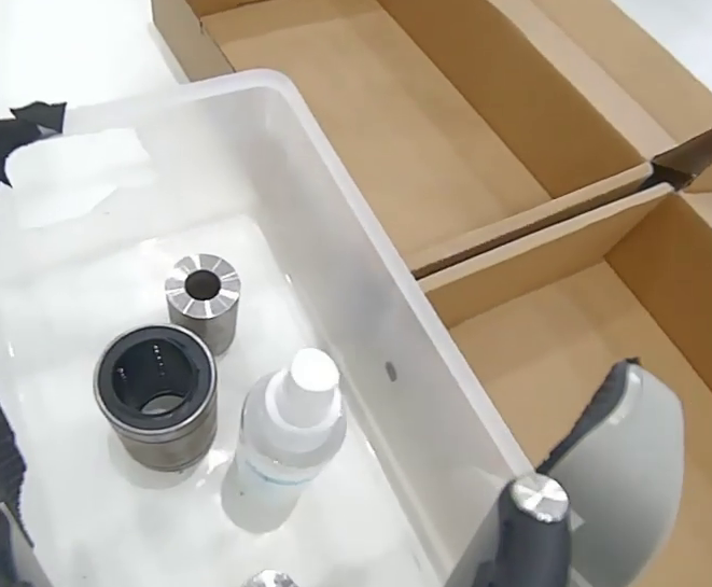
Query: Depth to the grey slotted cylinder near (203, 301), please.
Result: 248 mm
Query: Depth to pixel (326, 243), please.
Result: 273 mm
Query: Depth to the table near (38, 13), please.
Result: 403 mm
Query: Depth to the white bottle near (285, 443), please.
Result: 163 mm
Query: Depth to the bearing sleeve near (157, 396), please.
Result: 259 mm
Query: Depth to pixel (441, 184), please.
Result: 391 mm
